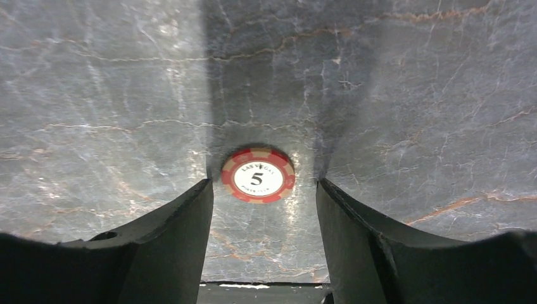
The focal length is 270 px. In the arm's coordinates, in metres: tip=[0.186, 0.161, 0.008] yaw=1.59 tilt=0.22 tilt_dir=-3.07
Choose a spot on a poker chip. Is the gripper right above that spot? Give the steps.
Poker chip: pixel (258, 170)
Where the gripper would land: (264, 183)
Error right in the picture ≈ -0.004 m
Error up in the picture ≈ 0.009 m
Picture right, in the arm's axes = (cos(yaw), sin(yaw)) = (cos(1.59), sin(1.59)) = (-0.019, 1.000)
Picture up, in the arm's axes = (-sin(yaw), cos(yaw)) = (-1.000, -0.019)
Move = error right × picture right + error up × picture up = -0.004 × (-0.019, 1.000) + 0.009 × (-1.000, -0.019) = (-0.009, -0.004) m
Target = tip + move = (0.186, 0.161) + (-0.009, -0.004) = (0.177, 0.157) m
Distance to move = √((-0.009)² + (-0.004)²) = 0.010 m
Lined up (within 0.02 m)? 0.010 < 0.02, so yes
